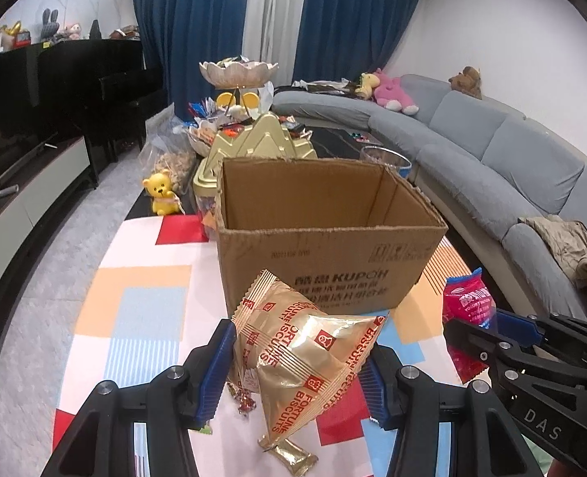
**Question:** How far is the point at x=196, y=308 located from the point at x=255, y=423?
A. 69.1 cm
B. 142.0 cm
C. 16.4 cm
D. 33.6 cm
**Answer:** C. 16.4 cm

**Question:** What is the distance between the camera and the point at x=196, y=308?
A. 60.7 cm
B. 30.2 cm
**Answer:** B. 30.2 cm

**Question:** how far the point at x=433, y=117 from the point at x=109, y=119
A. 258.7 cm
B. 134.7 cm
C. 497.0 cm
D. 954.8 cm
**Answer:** A. 258.7 cm

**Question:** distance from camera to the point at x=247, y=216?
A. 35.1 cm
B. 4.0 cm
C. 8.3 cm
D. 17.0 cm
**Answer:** A. 35.1 cm

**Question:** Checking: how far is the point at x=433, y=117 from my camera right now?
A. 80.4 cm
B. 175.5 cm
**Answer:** B. 175.5 cm

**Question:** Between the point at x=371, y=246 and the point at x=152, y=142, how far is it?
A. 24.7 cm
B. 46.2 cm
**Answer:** B. 46.2 cm

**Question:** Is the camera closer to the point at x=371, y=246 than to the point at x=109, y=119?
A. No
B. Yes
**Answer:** B. Yes

